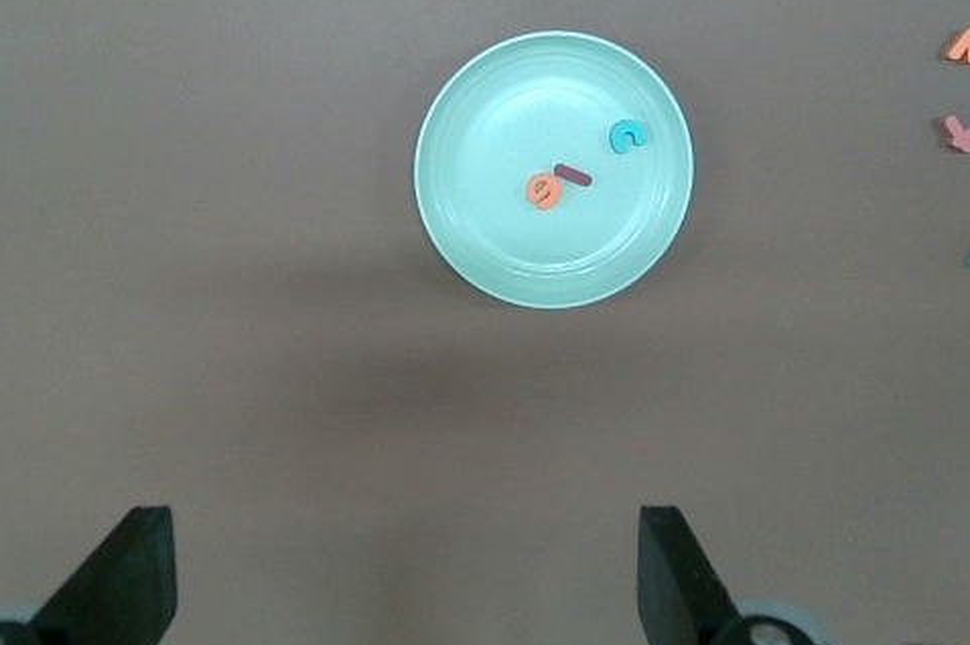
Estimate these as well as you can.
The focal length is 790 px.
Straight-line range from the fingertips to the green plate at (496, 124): 43 cm.
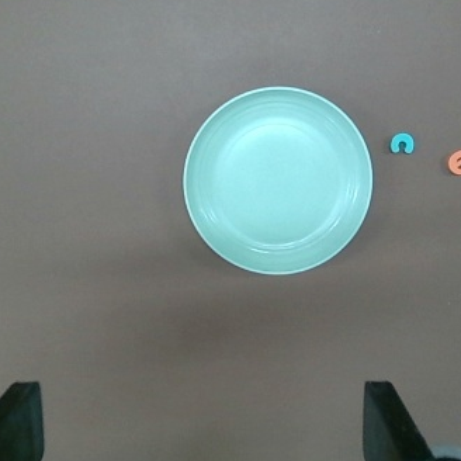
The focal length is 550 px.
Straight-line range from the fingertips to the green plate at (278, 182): 43 cm.
